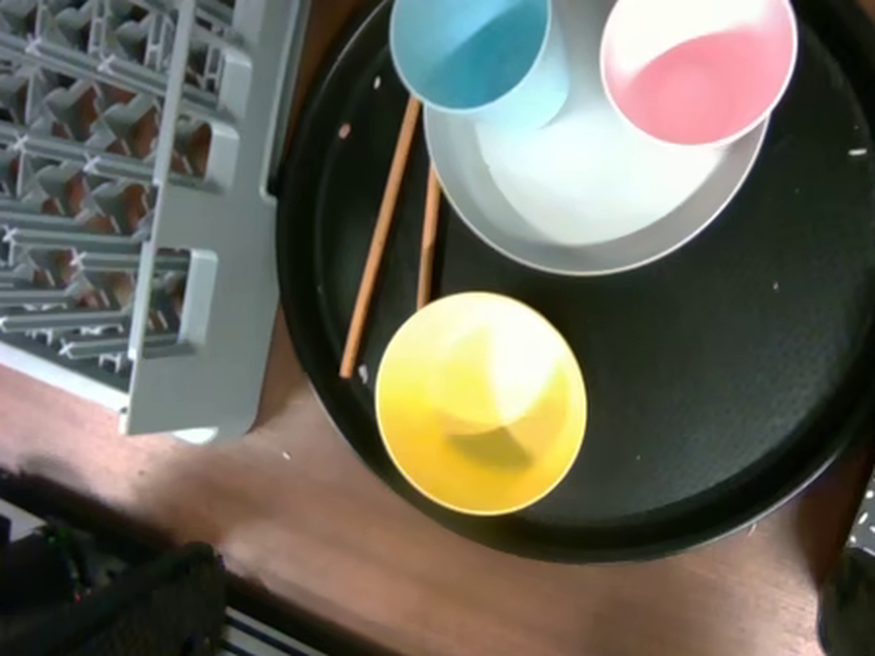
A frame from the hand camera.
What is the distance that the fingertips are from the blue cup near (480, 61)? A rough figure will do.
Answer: 27 centimeters.
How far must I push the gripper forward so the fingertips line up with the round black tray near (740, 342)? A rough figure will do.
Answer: 24 centimeters.
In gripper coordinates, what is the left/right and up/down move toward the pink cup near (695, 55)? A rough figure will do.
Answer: Right 7 centimeters; up 7 centimeters.
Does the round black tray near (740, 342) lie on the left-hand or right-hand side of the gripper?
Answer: Right.
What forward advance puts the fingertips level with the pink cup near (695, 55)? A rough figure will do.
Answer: 23 centimeters.
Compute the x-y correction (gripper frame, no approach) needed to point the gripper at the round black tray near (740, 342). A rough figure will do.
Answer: Right 12 centimeters; down 7 centimeters.
